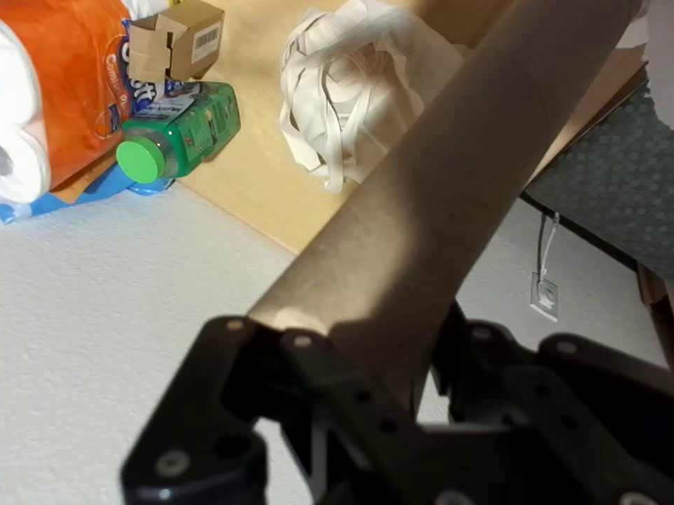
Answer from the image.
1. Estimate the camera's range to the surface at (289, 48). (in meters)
0.668 m
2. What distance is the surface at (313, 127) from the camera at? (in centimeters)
62.9 cm
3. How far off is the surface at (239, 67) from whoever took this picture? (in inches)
28.8 in
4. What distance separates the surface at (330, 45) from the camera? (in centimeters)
62.6 cm
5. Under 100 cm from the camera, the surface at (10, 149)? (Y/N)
Y
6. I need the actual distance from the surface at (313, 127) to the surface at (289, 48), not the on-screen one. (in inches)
4.9 in
